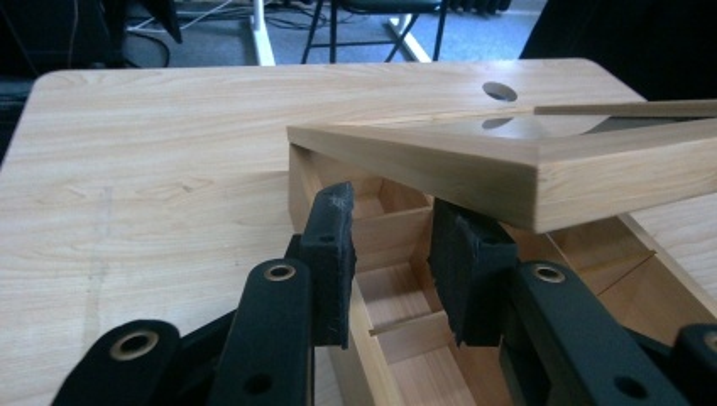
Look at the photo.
pixel x=631, y=237 range from camera (inches): 10
more distant: pixel x=146, y=60 or pixel x=141, y=195: pixel x=146, y=60
Euclidean pixel x=127, y=27–pixel x=146, y=60 (inches): 10
